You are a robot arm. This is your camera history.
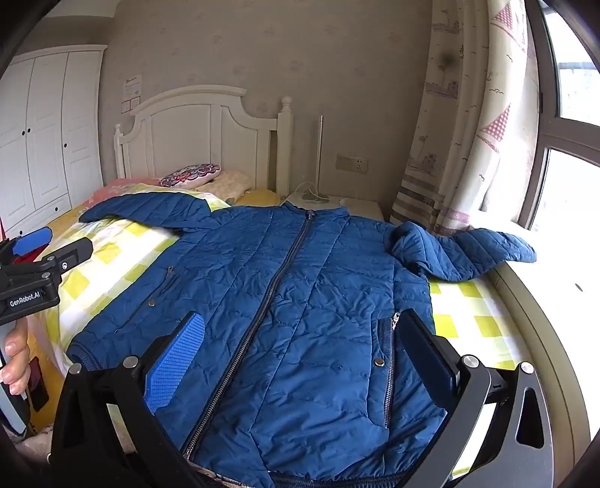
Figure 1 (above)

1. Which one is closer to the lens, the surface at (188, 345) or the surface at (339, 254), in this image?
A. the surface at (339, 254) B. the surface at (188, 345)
B. the surface at (188, 345)
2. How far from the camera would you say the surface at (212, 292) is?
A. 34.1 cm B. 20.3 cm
A. 34.1 cm
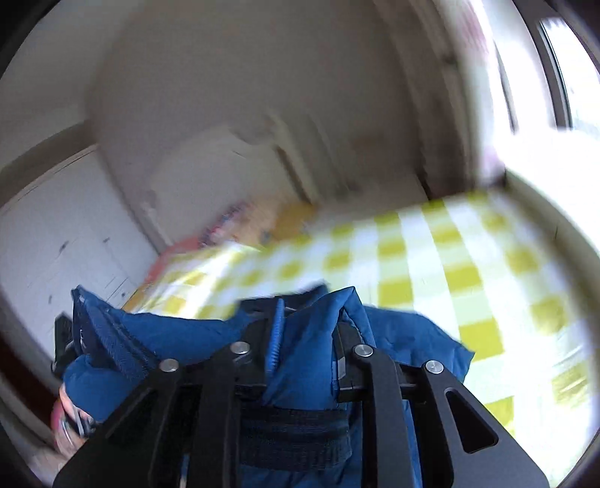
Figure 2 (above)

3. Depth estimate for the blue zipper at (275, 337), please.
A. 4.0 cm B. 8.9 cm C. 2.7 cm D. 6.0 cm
B. 8.9 cm
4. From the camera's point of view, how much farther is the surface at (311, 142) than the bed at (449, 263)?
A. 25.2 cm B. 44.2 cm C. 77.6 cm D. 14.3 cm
C. 77.6 cm
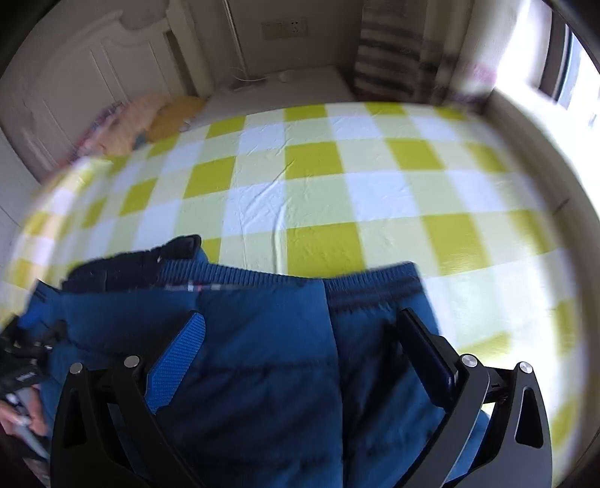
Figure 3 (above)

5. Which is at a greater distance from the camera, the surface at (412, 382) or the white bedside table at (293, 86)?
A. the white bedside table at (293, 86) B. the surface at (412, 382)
A. the white bedside table at (293, 86)
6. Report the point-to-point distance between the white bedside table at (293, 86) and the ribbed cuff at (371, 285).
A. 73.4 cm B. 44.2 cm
A. 73.4 cm
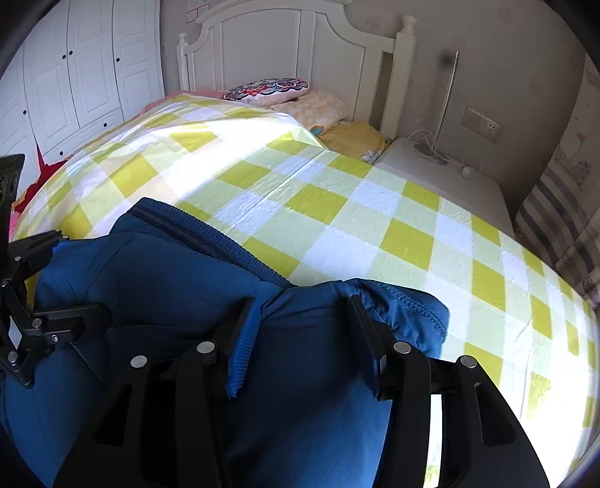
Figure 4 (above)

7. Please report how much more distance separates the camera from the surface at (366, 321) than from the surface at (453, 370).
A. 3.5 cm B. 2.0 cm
A. 3.5 cm
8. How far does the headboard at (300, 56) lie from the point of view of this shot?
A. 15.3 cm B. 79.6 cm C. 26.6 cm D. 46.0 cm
B. 79.6 cm
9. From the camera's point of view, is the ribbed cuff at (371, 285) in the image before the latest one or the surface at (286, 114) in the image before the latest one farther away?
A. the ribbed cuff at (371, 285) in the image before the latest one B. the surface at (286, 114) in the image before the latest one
B. the surface at (286, 114) in the image before the latest one
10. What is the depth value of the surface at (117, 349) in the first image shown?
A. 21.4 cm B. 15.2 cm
A. 21.4 cm
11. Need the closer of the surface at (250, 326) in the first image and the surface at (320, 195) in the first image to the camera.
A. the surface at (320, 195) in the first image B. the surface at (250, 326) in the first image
B. the surface at (250, 326) in the first image
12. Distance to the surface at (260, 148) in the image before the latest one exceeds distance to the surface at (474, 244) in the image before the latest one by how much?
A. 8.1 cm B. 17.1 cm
A. 8.1 cm
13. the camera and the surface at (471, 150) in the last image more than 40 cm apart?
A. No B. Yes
B. Yes
